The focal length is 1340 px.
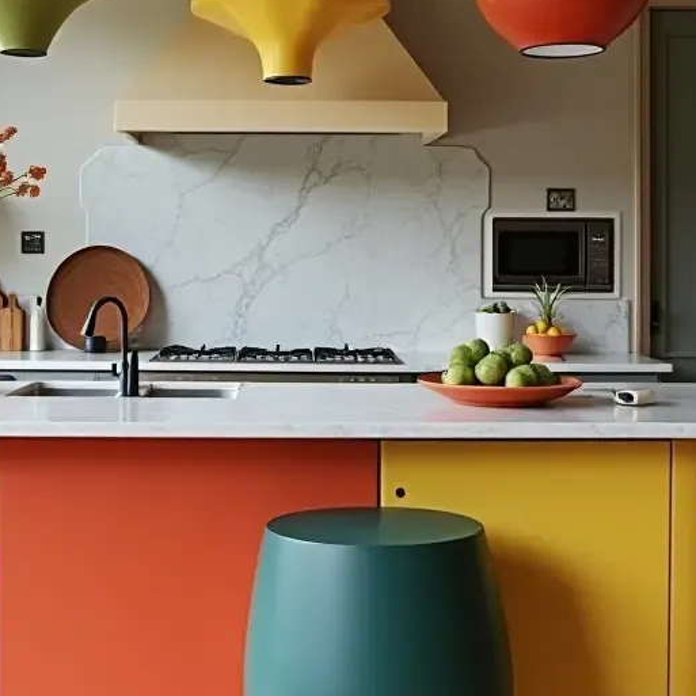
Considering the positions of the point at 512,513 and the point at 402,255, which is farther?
the point at 402,255

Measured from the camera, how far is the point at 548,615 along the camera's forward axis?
2784 mm

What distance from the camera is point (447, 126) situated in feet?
14.3

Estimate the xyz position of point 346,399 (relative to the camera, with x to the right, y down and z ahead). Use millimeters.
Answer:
(-4, 113, 2963)

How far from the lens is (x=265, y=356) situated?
4.43 meters

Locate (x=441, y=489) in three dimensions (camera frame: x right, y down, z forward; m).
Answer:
(0.19, 0.29, 2.76)

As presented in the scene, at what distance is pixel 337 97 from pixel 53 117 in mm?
1134

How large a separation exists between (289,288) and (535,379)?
2.09m

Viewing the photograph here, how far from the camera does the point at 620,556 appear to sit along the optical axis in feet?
9.13

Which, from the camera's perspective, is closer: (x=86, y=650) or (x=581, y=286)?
(x=86, y=650)

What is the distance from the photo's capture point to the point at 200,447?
274 cm

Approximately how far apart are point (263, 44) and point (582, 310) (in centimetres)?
200

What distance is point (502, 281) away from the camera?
485 cm

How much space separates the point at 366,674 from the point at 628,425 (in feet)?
2.30

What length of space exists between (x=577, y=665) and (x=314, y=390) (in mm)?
864

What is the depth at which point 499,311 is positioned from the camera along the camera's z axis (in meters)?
4.52

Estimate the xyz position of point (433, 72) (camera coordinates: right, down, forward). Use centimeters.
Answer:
(30, -98, 478)

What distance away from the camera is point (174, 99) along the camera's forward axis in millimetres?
4252

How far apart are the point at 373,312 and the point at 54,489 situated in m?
2.27

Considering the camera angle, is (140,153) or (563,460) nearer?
(563,460)

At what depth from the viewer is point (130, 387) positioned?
126 inches
